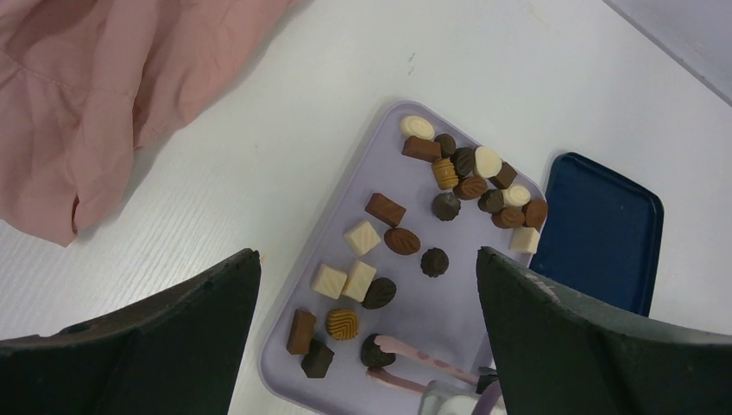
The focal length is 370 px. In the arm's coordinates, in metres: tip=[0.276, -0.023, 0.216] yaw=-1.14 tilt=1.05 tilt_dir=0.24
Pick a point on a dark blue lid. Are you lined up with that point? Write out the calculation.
Dark blue lid: pixel (596, 255)
Spot straight below the gripper: (298, 257)
Error right in the picture: about 0.361 m
Error up in the picture: about 0.000 m
Picture right, in the arm's axes = (cos(yaw), sin(yaw)) = (cos(-1.14), sin(-1.14)) = (0.418, -0.909)
Picture up, in the arm's axes = (-sin(yaw), cos(yaw)) = (0.909, 0.418)
Move = error right * picture right + error up * picture up = 0.361 * (0.418, -0.909) + 0.000 * (0.909, 0.418) = (0.151, -0.328) m
Goal = tip + move = (0.276, -0.023) + (0.151, -0.328) = (0.427, -0.351) m
Distance to move = sqrt(0.151^2 + (-0.328)^2) = 0.361 m
Lined up (within 0.02 m)? 0.361 >= 0.02, so no
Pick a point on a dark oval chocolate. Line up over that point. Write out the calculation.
Dark oval chocolate: pixel (402, 242)
Spot straight below the gripper: (298, 257)
Error right in the picture: about 0.097 m
Error up in the picture: about 0.014 m
Picture right, in the arm's axes = (cos(yaw), sin(yaw)) = (cos(-1.14), sin(-1.14)) = (0.418, -0.909)
Picture up, in the arm's axes = (-sin(yaw), cos(yaw)) = (0.909, 0.418)
Move = error right * picture right + error up * picture up = 0.097 * (0.418, -0.909) + 0.014 * (0.909, 0.418) = (0.053, -0.082) m
Goal = tip + move = (0.276, -0.023) + (0.053, -0.082) = (0.329, -0.105) m
Distance to move = sqrt(0.053^2 + (-0.082)^2) = 0.098 m
Already lined up (within 0.02 m)? 0.098 >= 0.02, so no
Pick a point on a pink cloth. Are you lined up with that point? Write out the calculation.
Pink cloth: pixel (117, 65)
Spot straight below the gripper: (298, 257)
Error right in the picture: about -0.135 m
Error up in the picture: about 0.132 m
Picture right, in the arm's axes = (cos(yaw), sin(yaw)) = (cos(-1.14), sin(-1.14)) = (0.418, -0.909)
Picture up, in the arm's axes = (-sin(yaw), cos(yaw)) = (0.909, 0.418)
Move = error right * picture right + error up * picture up = -0.135 * (0.418, -0.909) + 0.132 * (0.909, 0.418) = (0.064, 0.178) m
Goal = tip + move = (0.276, -0.023) + (0.064, 0.178) = (0.340, 0.155) m
Distance to move = sqrt(0.064^2 + 0.178^2) = 0.189 m
Lined up (within 0.02 m)? 0.189 >= 0.02, so no
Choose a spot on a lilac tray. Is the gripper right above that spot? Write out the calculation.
Lilac tray: pixel (431, 317)
Spot straight below the gripper: (298, 257)
Error right in the picture: about 0.134 m
Error up in the picture: about -0.060 m
Picture right, in the arm's axes = (cos(yaw), sin(yaw)) = (cos(-1.14), sin(-1.14)) = (0.418, -0.909)
Picture up, in the arm's axes = (-sin(yaw), cos(yaw)) = (0.909, 0.418)
Move = error right * picture right + error up * picture up = 0.134 * (0.418, -0.909) + (-0.060) * (0.909, 0.418) = (0.001, -0.147) m
Goal = tip + move = (0.276, -0.023) + (0.001, -0.147) = (0.277, -0.170) m
Distance to move = sqrt(0.001^2 + (-0.147)^2) = 0.147 m
Lined up (within 0.02 m)? 0.147 >= 0.02, so no
